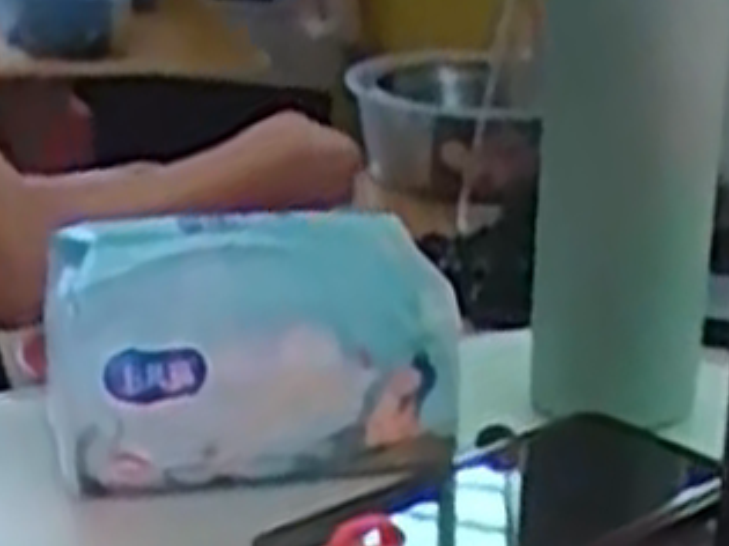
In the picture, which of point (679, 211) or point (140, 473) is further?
point (679, 211)

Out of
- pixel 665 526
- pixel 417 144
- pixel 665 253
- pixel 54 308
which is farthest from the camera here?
pixel 417 144

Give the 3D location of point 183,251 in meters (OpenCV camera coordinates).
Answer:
(-0.065, -0.008, 0.651)

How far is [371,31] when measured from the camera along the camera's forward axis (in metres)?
2.490

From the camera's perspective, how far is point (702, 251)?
72.4 cm

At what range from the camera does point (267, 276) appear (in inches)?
25.24

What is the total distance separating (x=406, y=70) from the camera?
1727mm

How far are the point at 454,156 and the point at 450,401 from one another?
35.73 inches

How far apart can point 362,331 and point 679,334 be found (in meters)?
0.151

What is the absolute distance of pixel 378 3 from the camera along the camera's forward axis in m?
2.436

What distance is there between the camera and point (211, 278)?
0.639m

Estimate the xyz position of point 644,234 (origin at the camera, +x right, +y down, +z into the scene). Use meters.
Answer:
(0.111, -0.015, 0.724)

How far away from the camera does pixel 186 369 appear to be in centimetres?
63.9

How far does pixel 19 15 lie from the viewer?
2271 mm

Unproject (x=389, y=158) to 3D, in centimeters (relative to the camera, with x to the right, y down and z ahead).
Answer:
(2.2, -9.7, 155.4)

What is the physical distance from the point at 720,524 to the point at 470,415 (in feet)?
0.368

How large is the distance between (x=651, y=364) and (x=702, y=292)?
0.035m

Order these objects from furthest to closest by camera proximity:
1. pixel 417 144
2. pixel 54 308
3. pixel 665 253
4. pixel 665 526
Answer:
1. pixel 417 144
2. pixel 665 253
3. pixel 54 308
4. pixel 665 526

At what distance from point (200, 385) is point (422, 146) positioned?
92.3 centimetres

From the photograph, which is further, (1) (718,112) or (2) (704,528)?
(1) (718,112)

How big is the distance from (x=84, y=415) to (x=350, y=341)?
0.099m

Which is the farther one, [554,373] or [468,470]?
[554,373]

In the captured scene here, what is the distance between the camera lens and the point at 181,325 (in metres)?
0.631
